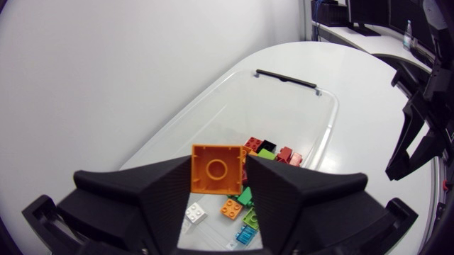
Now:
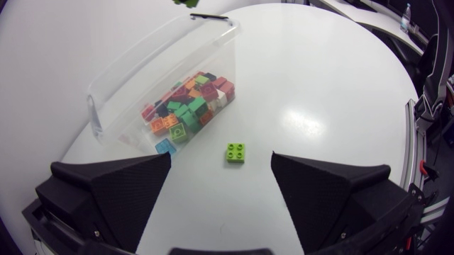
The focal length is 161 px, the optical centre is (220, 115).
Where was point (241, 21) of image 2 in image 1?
[271, 66]
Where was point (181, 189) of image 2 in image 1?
out of view
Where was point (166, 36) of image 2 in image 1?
[222, 99]
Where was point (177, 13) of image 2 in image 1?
[203, 56]
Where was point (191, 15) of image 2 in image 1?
[256, 73]
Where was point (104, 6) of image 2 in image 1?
[118, 42]
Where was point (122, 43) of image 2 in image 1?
[141, 93]
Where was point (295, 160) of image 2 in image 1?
on the gripper
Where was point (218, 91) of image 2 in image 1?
hidden
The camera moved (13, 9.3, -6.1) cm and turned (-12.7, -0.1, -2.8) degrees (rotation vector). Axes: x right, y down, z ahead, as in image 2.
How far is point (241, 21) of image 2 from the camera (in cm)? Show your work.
Same point in image 1: (271, 66)
Lens distortion: too large to triangulate
Estimated depth: about 61.2 cm
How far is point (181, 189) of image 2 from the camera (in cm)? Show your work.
Same point in image 1: out of view, so can't triangulate
Estimated depth: about 27.8 cm
